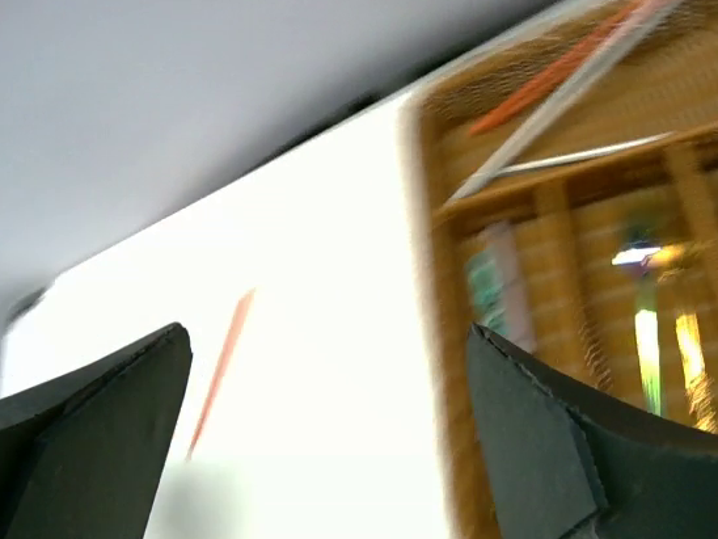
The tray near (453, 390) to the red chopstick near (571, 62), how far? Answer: approximately 0.300 metres
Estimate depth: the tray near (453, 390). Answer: approximately 0.376 metres
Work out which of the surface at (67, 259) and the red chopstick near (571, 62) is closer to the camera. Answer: the red chopstick near (571, 62)
